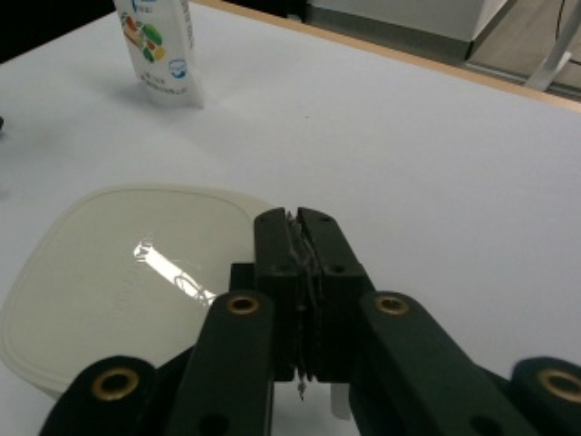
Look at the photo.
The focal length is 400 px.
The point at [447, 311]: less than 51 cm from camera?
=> yes
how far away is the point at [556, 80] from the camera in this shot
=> 151.4 cm
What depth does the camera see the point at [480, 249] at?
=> 26.0 cm
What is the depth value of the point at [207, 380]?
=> 5.5 cm
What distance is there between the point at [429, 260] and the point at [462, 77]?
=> 25.4 cm
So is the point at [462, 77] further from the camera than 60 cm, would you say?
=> no
